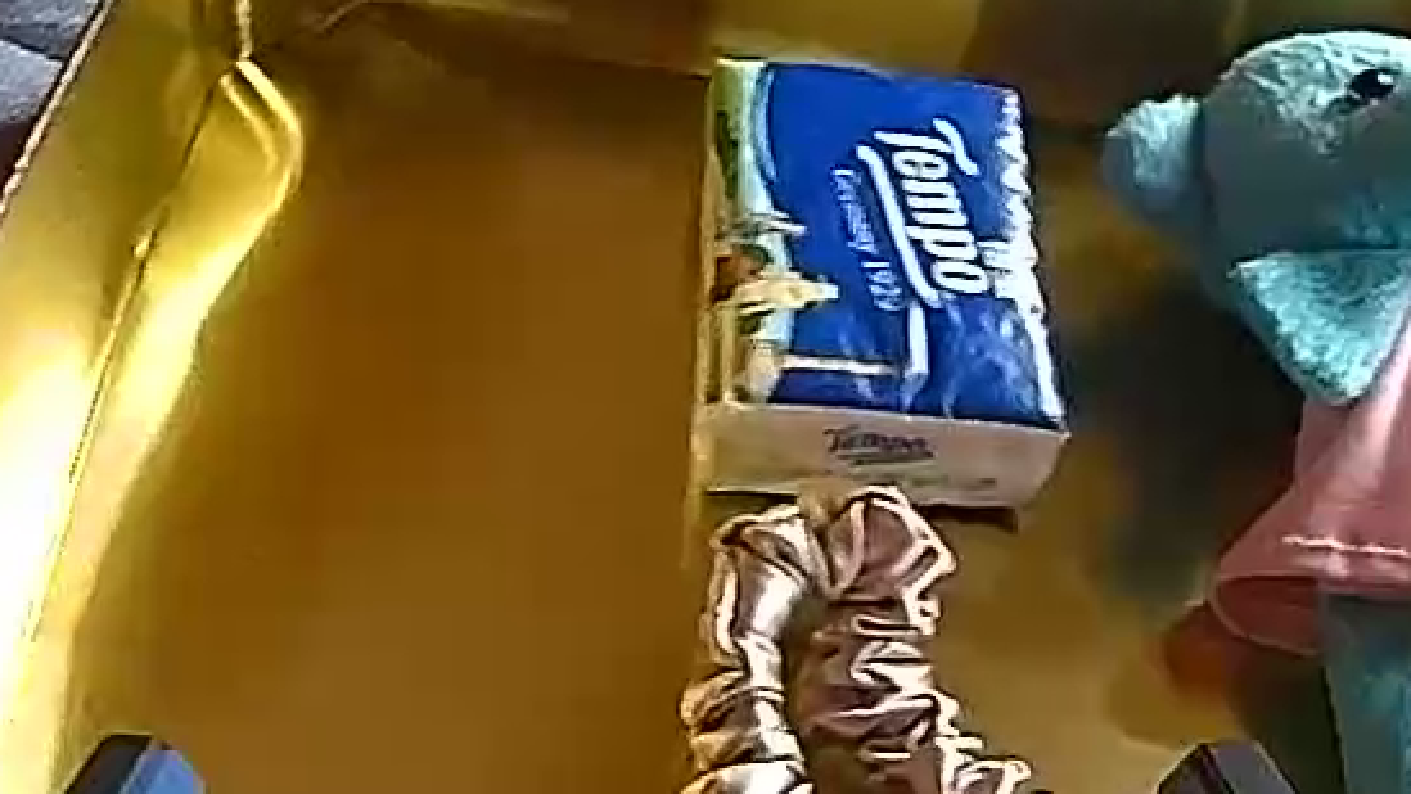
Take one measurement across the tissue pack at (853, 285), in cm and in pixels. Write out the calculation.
True size ≈ 5.0 cm
Edge pixels: (718, 278), (1044, 296)
Apparent size = √((1044 − 718)² + (296 − 278)²) = 326 px
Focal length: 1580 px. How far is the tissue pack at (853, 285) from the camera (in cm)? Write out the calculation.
Distance = focal length × true size / apparent size = 1580 × 5.0 / 326 = 24.2 cm
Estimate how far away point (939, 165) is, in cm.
24.9
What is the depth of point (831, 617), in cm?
21.3
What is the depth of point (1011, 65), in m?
0.307
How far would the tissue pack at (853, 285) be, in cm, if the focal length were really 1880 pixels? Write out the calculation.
Distance = focal length × true size / apparent size = 1880 × 5.0 / 326 = 28.8 cm
